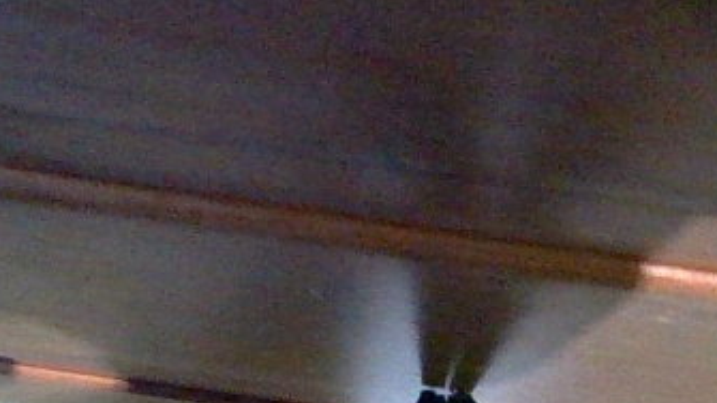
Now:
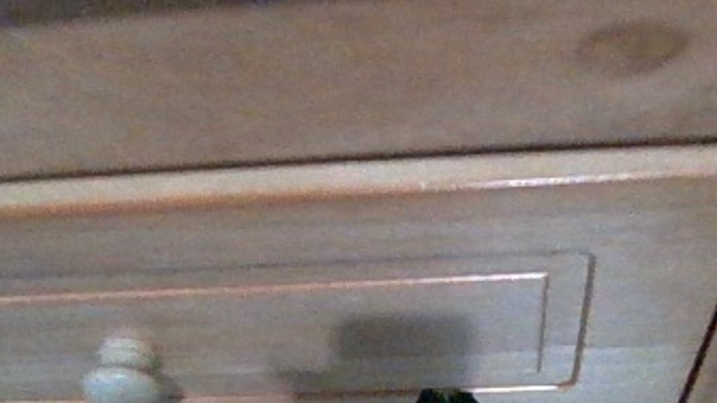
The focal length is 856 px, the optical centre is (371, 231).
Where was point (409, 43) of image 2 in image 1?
out of view
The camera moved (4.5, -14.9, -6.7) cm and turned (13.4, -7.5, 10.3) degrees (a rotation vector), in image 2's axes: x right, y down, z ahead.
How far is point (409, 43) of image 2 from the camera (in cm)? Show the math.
Same point in image 1: out of view, so can't triangulate
Depth: about 17.2 cm
